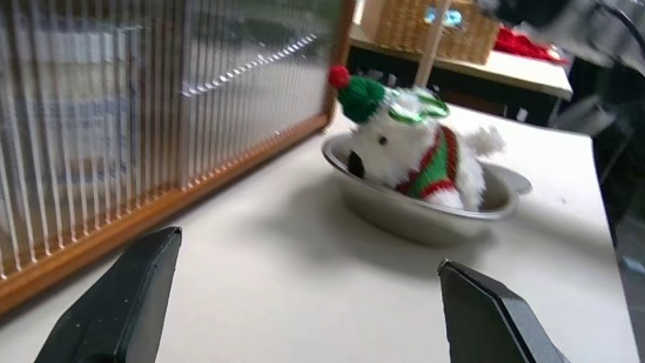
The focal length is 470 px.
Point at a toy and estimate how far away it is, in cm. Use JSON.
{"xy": [410, 154], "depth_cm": 32.5}
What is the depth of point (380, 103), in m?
0.316
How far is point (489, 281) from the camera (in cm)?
9.4
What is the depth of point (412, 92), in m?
0.327
